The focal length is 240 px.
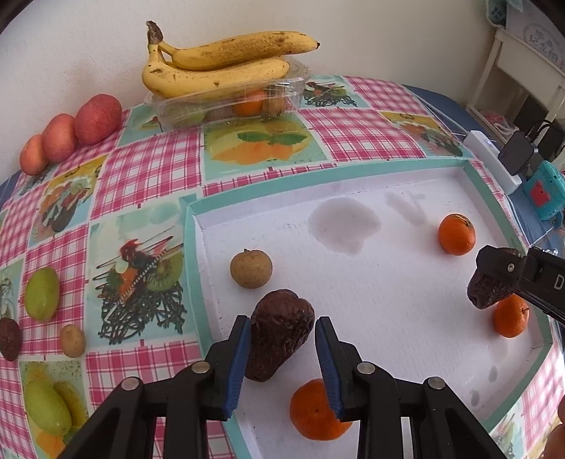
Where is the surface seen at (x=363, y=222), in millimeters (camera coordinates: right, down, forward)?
(65, -6, 184)

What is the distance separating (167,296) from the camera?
151mm

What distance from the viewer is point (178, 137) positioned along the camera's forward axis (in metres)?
0.25

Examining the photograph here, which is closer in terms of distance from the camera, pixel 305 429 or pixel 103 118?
pixel 305 429

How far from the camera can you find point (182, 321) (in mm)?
142

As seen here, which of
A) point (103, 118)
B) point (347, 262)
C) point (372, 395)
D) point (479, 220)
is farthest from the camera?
point (103, 118)

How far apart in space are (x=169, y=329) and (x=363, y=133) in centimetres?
27.0

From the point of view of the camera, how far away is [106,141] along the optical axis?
0.26m

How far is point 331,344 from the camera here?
8.6 centimetres

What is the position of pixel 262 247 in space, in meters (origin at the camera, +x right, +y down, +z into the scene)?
(-0.014, 0.013, 0.169)

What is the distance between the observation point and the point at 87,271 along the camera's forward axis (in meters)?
0.16

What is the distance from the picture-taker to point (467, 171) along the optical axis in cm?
20.8

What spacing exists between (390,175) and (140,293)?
0.23m

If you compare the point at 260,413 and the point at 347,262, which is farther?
the point at 347,262

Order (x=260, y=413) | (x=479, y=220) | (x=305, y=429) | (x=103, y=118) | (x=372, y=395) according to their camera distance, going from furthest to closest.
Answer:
(x=103, y=118), (x=479, y=220), (x=260, y=413), (x=305, y=429), (x=372, y=395)

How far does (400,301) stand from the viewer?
15.0 cm

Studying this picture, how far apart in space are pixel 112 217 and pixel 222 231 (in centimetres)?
11.4

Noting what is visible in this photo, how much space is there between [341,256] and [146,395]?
0.482ft

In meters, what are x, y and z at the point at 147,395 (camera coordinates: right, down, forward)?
(-0.046, 0.054, 0.057)

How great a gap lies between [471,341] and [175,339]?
22.6 centimetres

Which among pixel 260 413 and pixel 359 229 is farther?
pixel 359 229

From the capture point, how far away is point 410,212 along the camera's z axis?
19.3cm

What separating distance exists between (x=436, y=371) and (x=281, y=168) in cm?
20.7
